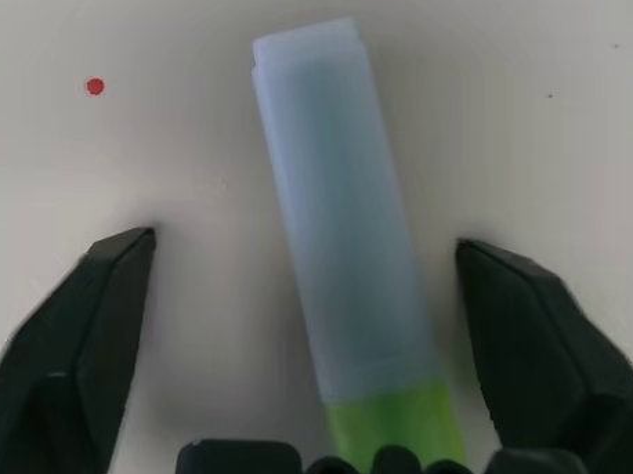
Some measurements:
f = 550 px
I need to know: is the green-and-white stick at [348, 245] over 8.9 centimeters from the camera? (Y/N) Y
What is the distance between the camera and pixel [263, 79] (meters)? 0.114 meters
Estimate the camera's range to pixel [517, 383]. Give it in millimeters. 97 millimeters
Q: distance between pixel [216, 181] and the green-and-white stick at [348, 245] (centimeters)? 3.2 centimeters
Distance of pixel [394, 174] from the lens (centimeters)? 11.7 centimeters
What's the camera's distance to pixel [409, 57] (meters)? 0.119 meters
